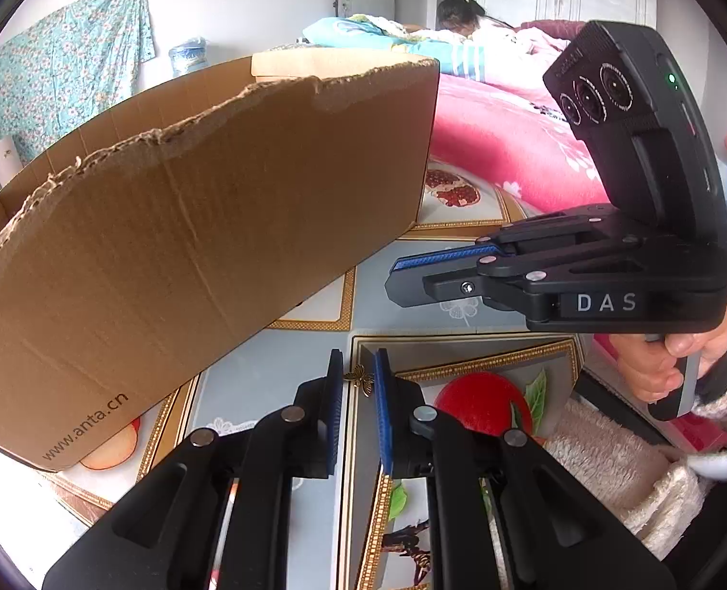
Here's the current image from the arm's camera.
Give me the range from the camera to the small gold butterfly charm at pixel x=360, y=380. About 0.129 metres
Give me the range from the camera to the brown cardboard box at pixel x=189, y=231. About 0.083 metres
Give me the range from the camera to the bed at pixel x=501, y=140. About 0.276 metres
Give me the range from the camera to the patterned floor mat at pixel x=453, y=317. About 0.151 metres
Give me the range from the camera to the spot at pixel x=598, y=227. About 0.101 metres
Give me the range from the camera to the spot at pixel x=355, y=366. About 0.133 metres
